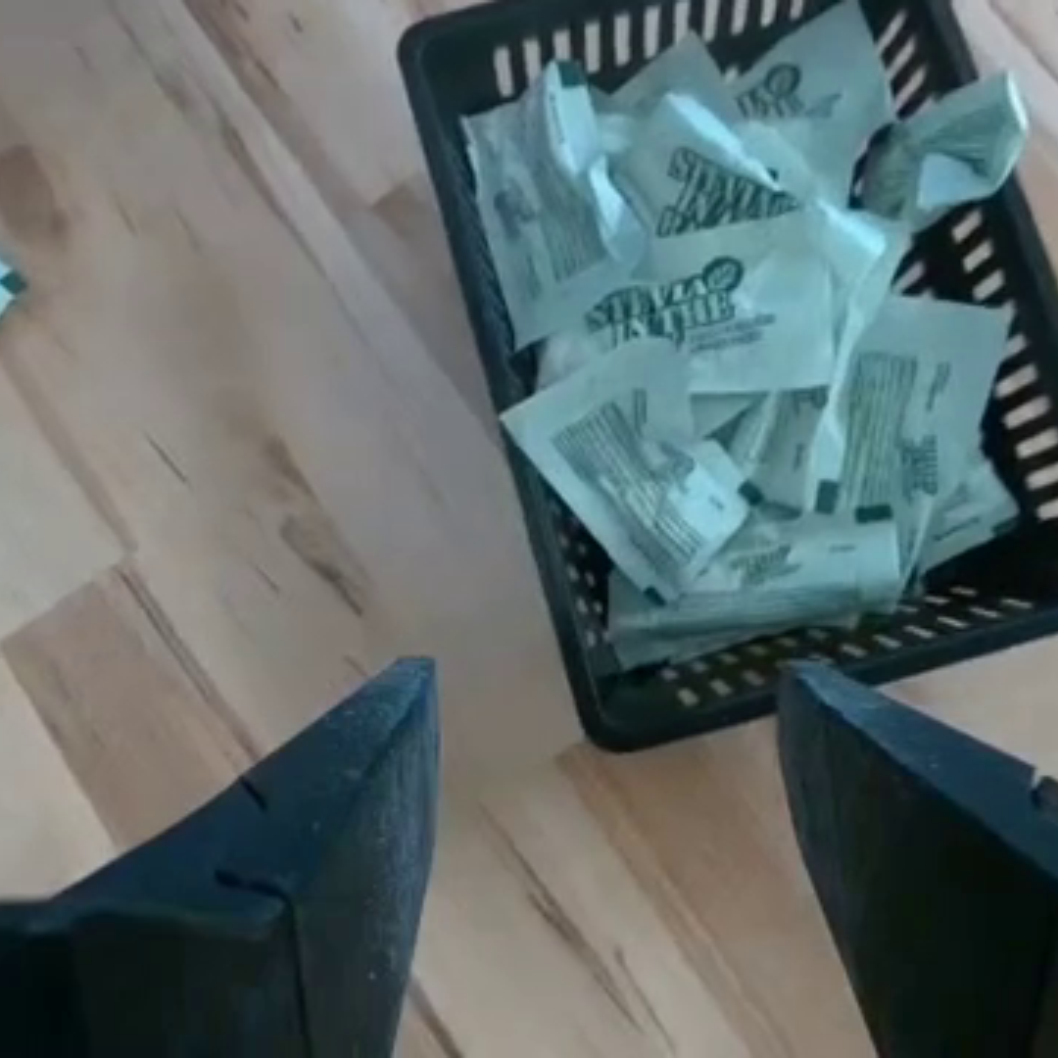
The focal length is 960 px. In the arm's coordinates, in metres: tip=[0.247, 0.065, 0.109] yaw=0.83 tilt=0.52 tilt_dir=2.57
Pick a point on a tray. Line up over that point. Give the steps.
Tray: pixel (586, 706)
Going straight down, the gripper lands at: (624, 685)
Gap right in the picture ≈ -0.007 m
Gap up in the picture ≈ -0.003 m
Picture right, in the arm's axes = (cos(yaw), sin(yaw)) = (cos(0.83), sin(0.83)) = (0.675, 0.738)
Picture up, in the arm's axes = (-sin(yaw), cos(yaw)) = (-0.738, 0.675)
Move = gap right · picture right + gap up · picture up = -0.007 · (0.675, 0.738) + (-0.003) · (-0.738, 0.675) = (-0.003, -0.007) m
Goal = tip + move = (0.247, 0.065) + (-0.003, -0.007) = (0.244, 0.058) m
Length of the move = √((-0.003)² + (-0.007)²) = 0.008 m
Lined up before moving (within 0.02 m)? 0.008 < 0.02, so yes
